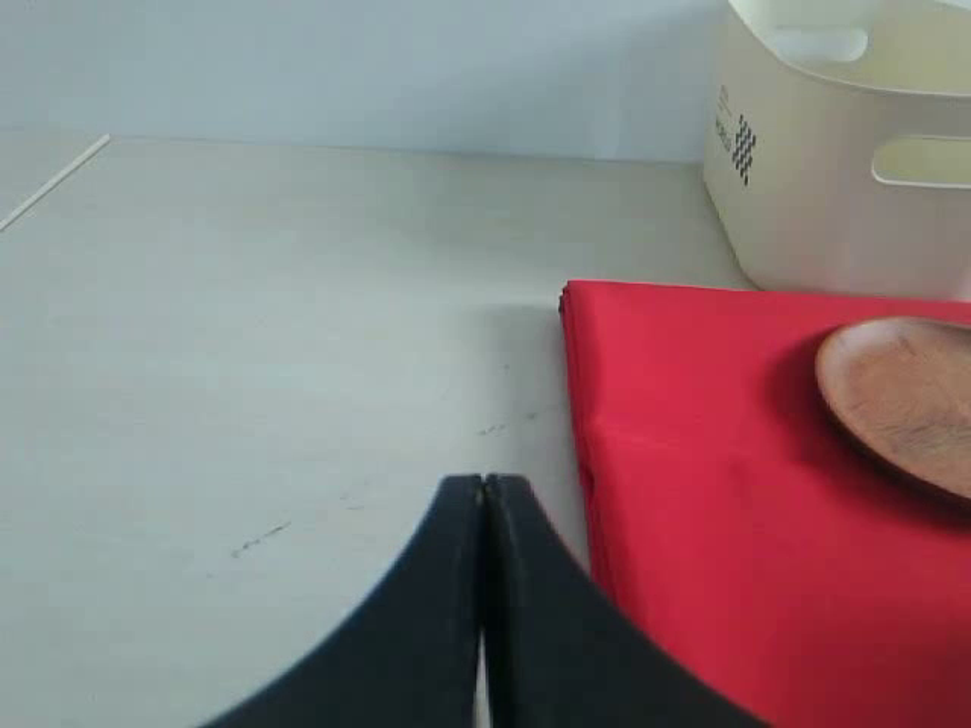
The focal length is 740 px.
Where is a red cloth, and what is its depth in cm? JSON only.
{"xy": [800, 577], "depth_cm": 30.6}
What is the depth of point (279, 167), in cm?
63.7
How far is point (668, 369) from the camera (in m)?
0.397
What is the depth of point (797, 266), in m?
0.465
